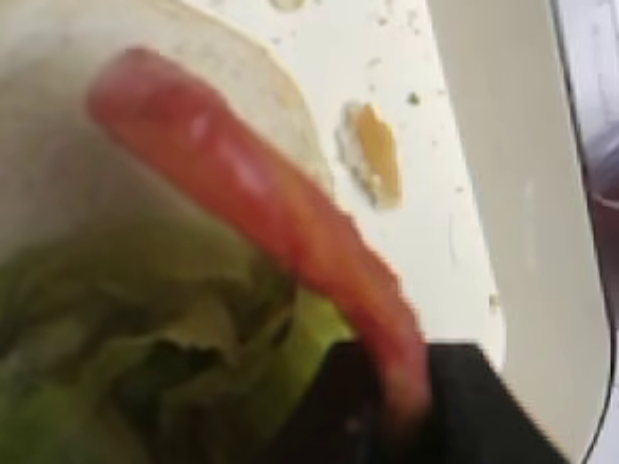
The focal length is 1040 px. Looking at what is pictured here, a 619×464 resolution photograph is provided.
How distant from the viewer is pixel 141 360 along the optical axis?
0.14m

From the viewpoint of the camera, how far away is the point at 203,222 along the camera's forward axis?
15.4 cm

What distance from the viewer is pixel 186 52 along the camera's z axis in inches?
5.83

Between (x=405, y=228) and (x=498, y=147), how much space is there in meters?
0.03

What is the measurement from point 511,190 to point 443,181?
0.01 meters

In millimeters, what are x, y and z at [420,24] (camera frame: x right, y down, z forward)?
(21, -40, 200)

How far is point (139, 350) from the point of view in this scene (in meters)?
0.14

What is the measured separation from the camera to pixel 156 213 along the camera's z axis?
150 millimetres

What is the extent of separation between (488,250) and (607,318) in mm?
30

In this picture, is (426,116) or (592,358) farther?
(592,358)

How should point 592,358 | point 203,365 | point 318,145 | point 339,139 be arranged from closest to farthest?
point 203,365 < point 318,145 < point 339,139 < point 592,358

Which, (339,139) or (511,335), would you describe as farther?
(511,335)

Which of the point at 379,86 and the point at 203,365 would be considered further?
the point at 379,86

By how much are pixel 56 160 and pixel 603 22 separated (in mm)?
114

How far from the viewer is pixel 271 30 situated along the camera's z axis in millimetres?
175

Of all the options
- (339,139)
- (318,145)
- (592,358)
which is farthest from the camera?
(592,358)

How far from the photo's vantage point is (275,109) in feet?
0.53

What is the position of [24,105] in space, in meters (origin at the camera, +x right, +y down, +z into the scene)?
(-0.036, -0.016, 0.134)

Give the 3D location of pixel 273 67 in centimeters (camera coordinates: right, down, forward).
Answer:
(-0.6, -2.5, 16.0)

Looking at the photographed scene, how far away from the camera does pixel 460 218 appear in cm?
22.4

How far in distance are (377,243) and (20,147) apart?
8.8 cm

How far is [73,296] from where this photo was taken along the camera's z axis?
0.14 meters

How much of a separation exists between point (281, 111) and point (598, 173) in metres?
0.08
